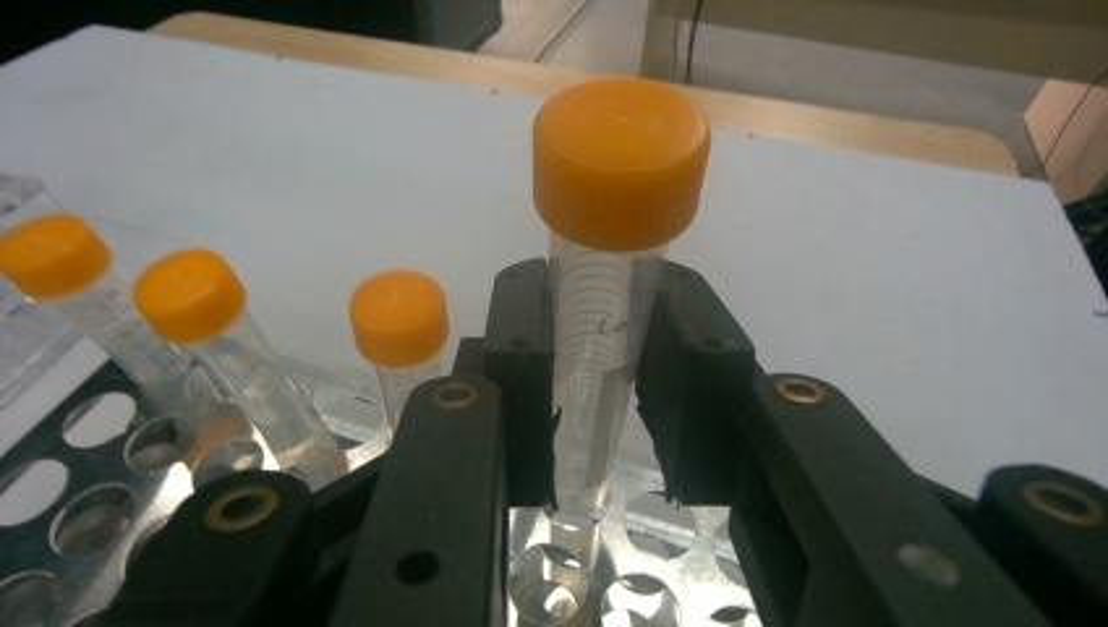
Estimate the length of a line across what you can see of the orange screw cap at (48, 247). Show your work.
True span: about 2.0 cm
Edges: (35, 221), (71, 293)
Span in pixels = sqrt((71 - 35)^2 + (293 - 221)^2) = 80 px
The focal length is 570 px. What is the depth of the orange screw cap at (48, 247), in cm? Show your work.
Distance = focal length * true span / span in pixels = 570 * 2.0 / 80 = 14.2 cm
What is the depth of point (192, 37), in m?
0.557
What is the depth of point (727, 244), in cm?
33.4
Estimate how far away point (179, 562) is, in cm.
5.1
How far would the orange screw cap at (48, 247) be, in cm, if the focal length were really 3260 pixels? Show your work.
Distance = focal length * true span / span in pixels = 3260 * 2.0 / 80 = 81.5 cm
